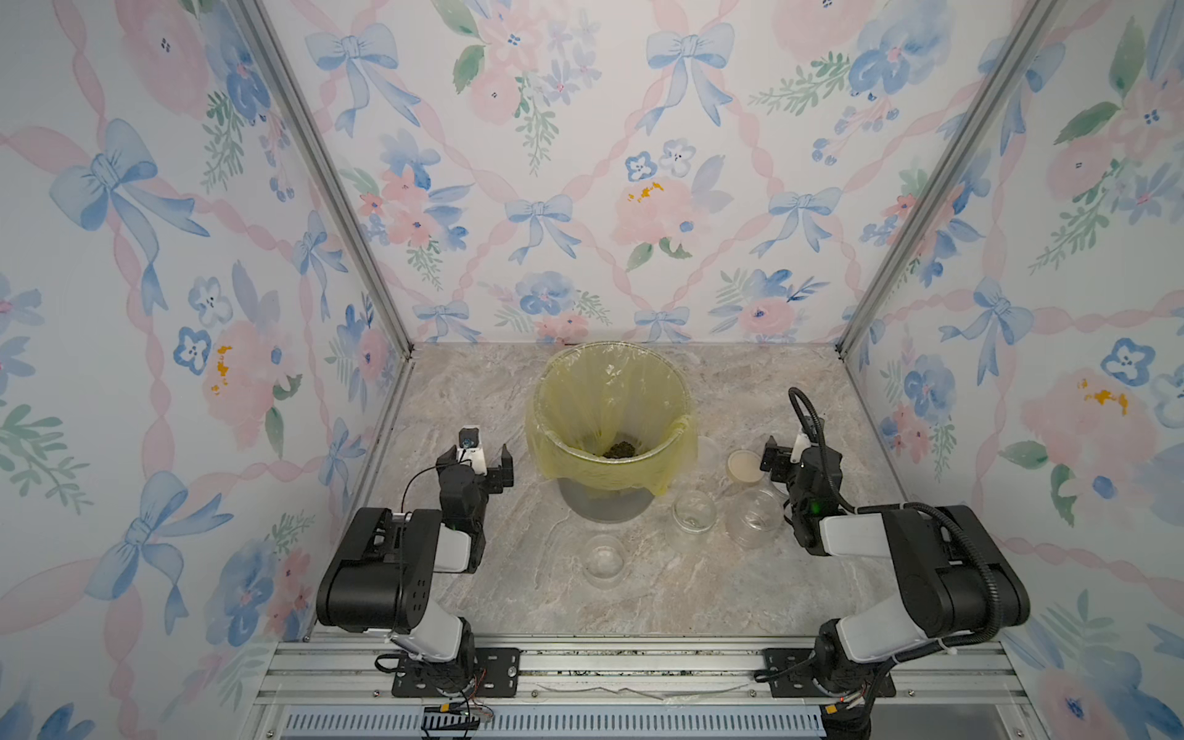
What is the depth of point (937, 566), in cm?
47.2
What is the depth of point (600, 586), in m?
0.849
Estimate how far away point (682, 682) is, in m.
0.750
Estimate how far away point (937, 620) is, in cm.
45.8
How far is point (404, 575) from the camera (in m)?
0.465
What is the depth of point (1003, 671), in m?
0.778
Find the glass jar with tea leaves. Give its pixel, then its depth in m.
(694, 512), 0.933 m
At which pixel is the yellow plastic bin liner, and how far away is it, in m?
(629, 404), 0.896 m
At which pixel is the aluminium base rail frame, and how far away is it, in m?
(510, 692), 0.740 m
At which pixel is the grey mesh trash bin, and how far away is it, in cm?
(606, 505), 95.1 cm
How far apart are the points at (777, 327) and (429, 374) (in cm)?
92.6
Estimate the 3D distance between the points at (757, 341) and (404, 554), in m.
1.067
